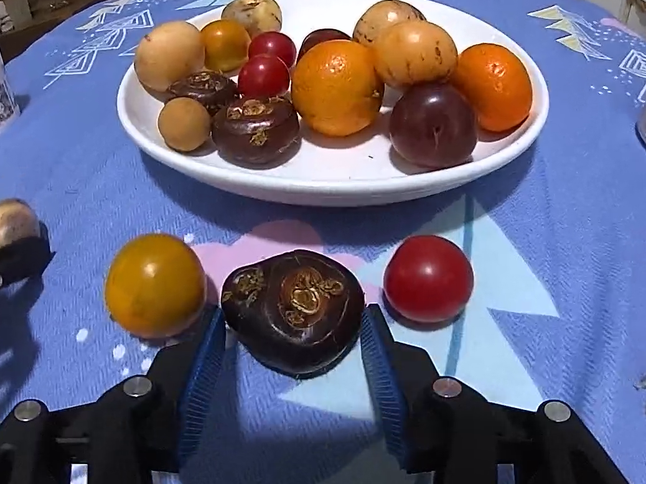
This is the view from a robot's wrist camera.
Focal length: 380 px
In this gripper camera view, is the dark brown fruit at (294,308) too wide to fit between fingers that open to 3 centimetres? Answer in JSON.
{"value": true}
To put the yellow-orange fruit at (154,283) where the dark brown fruit at (294,308) is, should it go right or left in the photo? Answer in JSON.
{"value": "right"}
As the image shows it, is the yellow-orange fruit at (154,283) left or right of the white oval bowl at (336,184)? Answer in JSON.
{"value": "left"}
quick one: does the yellow-orange fruit at (154,283) move right or left to get to the red tomato at (427,279)? Answer in JSON.
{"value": "right"}
The red tomato at (427,279) stays where it is. Does the white oval bowl at (336,184) need to move up or down in the image to get there? Answer in JSON.
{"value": "down"}
Down or up in the picture: which way must the white oval bowl at (336,184) go to end up at the yellow-orange fruit at (154,283)? Answer in JSON.
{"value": "down"}
As the frame is displayed, does the white oval bowl at (336,184) sit down or up from the dark brown fruit at (294,308)? Answer in JSON.
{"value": "up"}
